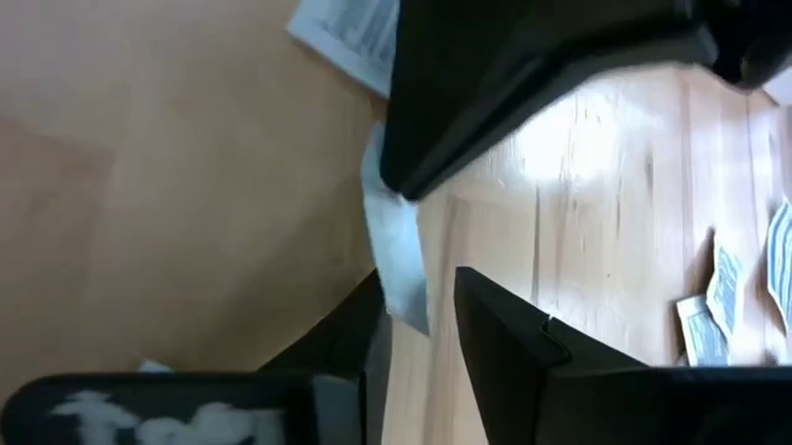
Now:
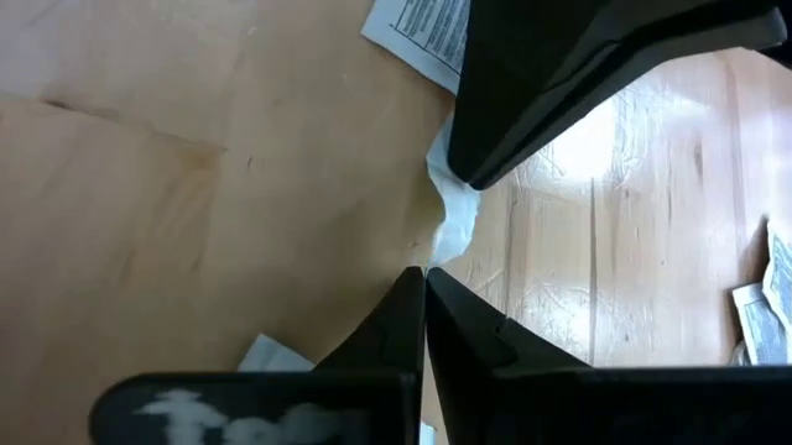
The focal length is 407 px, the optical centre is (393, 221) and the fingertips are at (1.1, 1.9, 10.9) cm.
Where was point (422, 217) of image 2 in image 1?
[347, 230]
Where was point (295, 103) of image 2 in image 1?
[202, 105]
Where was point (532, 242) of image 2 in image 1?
[471, 254]
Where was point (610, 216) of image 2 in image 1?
[556, 227]
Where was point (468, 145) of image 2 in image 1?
[400, 154]
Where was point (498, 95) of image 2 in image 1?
[423, 103]
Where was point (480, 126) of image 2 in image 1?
[408, 135]
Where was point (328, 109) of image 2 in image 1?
[242, 113]
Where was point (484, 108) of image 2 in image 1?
[411, 115]
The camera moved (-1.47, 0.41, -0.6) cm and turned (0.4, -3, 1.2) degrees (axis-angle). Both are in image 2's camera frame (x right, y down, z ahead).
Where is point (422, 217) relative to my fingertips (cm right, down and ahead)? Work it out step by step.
Same point in image 1: (347, 230)
Lens distortion: small
With the camera's turn undone = (347, 230) rotated by (-0.4, 3, -1.2) degrees = (369, 234)
Shift in x = 369 − 422 = -53 px
Pixels from centre = 369 − 393 = -24 px
Depth = (focal length × move right − pixels from centre × move ahead) ÷ shift = (407 × (-1.47) − (-24) × (-0.6)) ÷ (-53) = (-598.29 − 14.4) ÷ (-53) = -612.69 ÷ (-53) = 11.6 cm
Right of the camera = (x − centre x) × depth ÷ focal length = (422 − 393) × 11.6 ÷ 407 = 0.8 cm
Down from the camera = (y − centre y) × depth ÷ focal length = (217 − 221) × 11.6 ÷ 407 = -0.1 cm
Offset = (right, down, depth) − fingertips = (0.8, -0.1, 11.6) − (1.1, 1.9, 10.9) = (-0.3, -2.0, 0.7) cm
Between the fingers? maybe
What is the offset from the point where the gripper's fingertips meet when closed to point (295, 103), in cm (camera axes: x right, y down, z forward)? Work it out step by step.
Same point in image 1: (202, 105)
Lens distortion: small
With the camera's turn undone = (202, 105) rotated by (-0.4, 3, -1.2) degrees = (225, 114)
Shift in x = 225 − 295 = -70 px
Pixels from centre = 225 − 393 = -168 px
Depth = (focal length × move right − pixels from centre × move ahead) ÷ shift = (407 × (-1.47) − (-168) × (-0.6)) ÷ (-70) = (-598.29 − 100.8) ÷ (-70) = -699.09 ÷ (-70) = 10.0 cm
Right of the camera = (x − centre x) × depth ÷ focal length = (295 − 393) × 10.0 ÷ 407 = -2.4 cm
Down from the camera = (y − centre y) × depth ÷ focal length = (103 − 221) × 10.0 ÷ 407 = -2.9 cm
Offset = (right, down, depth) − fingertips = (-2.4, -2.9, 10.0) − (1.1, 1.9, 10.9) = (-3.5, -4.8, -0.9) cm
Between the fingers? no
